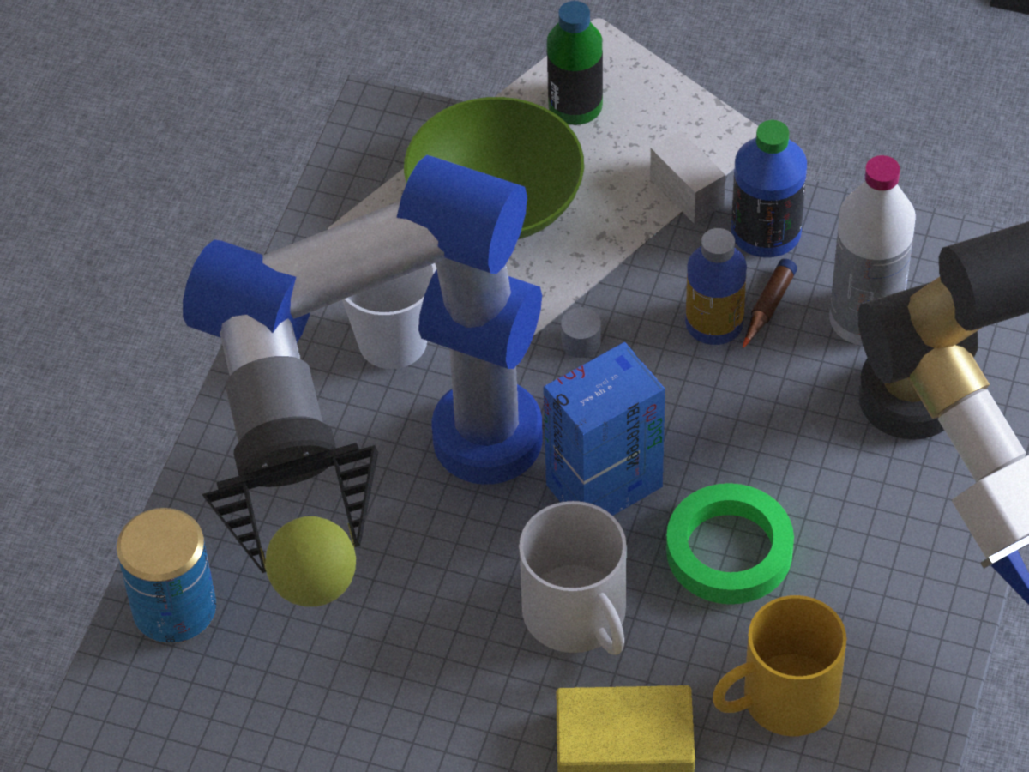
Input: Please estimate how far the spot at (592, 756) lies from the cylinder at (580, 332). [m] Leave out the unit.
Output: 0.45
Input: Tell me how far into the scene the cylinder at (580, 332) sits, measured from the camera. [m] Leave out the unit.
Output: 2.75
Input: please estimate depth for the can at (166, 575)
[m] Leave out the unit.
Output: 2.51
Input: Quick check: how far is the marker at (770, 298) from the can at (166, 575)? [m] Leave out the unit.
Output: 0.64
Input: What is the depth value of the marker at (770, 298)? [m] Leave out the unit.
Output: 2.78
